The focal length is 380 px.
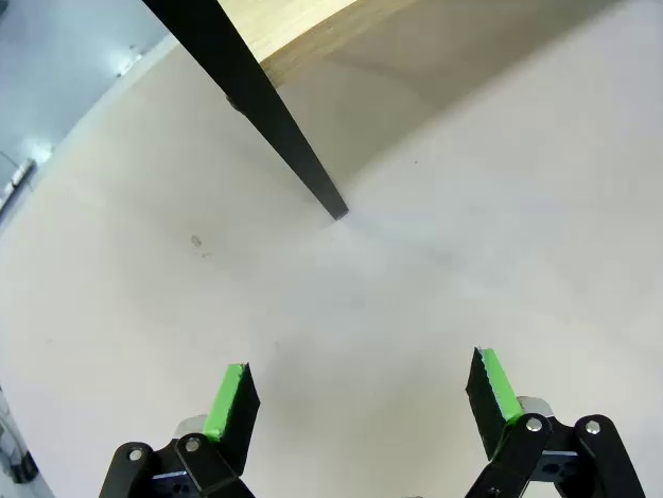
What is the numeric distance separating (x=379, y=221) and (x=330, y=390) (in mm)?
112

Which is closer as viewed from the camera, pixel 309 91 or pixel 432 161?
pixel 432 161

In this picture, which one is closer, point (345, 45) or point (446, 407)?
point (446, 407)

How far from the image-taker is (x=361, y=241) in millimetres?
241

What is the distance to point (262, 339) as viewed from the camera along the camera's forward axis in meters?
0.244

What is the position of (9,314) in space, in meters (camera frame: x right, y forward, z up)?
(-0.330, 0.289, -0.066)

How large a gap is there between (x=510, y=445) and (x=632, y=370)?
208 mm

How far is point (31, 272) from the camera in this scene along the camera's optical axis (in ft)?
0.944

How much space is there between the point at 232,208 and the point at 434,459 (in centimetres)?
21.5

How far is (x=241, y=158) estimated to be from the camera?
26.2 cm

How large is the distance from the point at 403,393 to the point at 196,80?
0.916 feet

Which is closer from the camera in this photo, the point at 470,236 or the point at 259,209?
the point at 470,236

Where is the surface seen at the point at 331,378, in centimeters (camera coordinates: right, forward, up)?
(0.0, 23.4, -8.2)

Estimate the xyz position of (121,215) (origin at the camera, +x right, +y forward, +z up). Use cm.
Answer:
(-16.7, 27.4, 2.7)

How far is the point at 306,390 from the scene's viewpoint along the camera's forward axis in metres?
0.235

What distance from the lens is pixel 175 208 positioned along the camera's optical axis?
0.873 ft

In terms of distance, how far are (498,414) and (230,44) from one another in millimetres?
118

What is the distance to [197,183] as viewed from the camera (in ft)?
0.871

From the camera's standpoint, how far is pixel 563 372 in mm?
209

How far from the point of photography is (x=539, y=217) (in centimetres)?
22.5

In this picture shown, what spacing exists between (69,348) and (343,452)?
0.795 feet
